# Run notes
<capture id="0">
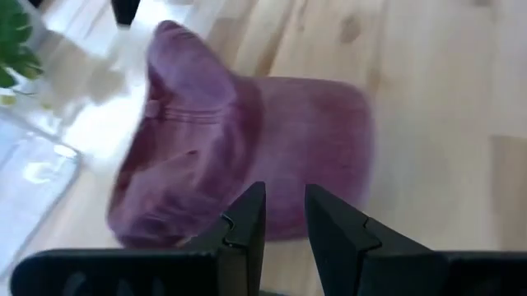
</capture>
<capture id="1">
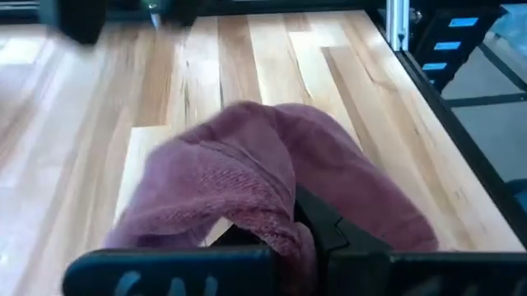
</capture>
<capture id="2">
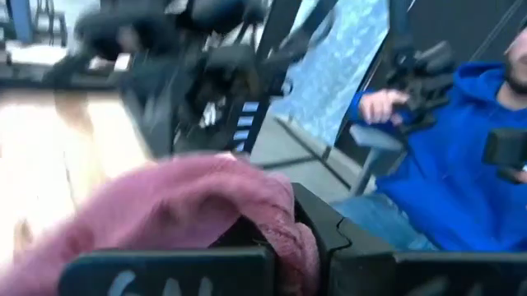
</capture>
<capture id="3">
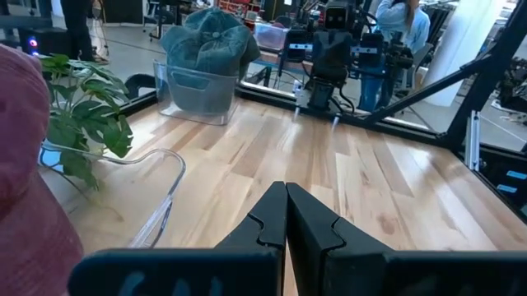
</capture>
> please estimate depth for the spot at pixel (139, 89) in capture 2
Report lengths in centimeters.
Approx. 20.9 centimeters
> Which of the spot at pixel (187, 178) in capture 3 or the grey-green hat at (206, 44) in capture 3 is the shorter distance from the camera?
The spot at pixel (187, 178) in capture 3
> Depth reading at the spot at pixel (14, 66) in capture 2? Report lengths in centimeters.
Approx. 41.5 centimeters
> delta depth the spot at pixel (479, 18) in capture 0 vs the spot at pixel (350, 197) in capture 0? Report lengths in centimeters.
Approx. 6.6 centimeters
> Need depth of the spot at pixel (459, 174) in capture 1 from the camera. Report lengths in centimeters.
Approx. 24.5 centimeters
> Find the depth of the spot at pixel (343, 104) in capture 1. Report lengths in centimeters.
Approx. 29.5 centimeters
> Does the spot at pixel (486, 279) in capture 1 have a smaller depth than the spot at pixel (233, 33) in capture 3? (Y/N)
Y
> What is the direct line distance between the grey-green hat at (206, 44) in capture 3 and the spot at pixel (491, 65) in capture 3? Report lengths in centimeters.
Approx. 65.3 centimeters
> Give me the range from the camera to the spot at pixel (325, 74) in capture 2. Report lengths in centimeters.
Approx. 170.8 centimeters
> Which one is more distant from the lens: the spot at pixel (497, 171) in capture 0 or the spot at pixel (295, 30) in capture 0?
The spot at pixel (295, 30) in capture 0
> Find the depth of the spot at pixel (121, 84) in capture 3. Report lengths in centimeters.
Approx. 35.2 centimeters
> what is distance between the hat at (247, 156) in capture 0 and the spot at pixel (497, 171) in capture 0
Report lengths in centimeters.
Approx. 18.6 centimeters
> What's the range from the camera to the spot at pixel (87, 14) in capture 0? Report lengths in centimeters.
Approx. 38.5 centimeters
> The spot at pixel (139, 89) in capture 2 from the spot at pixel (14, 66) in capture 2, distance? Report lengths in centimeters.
Approx. 37.1 centimeters
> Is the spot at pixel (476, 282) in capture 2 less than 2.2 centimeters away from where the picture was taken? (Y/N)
N
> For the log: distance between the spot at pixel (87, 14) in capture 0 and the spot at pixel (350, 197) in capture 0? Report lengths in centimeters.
Approx. 44.2 centimeters
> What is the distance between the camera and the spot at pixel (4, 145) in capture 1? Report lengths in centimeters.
Approx. 24.8 centimeters
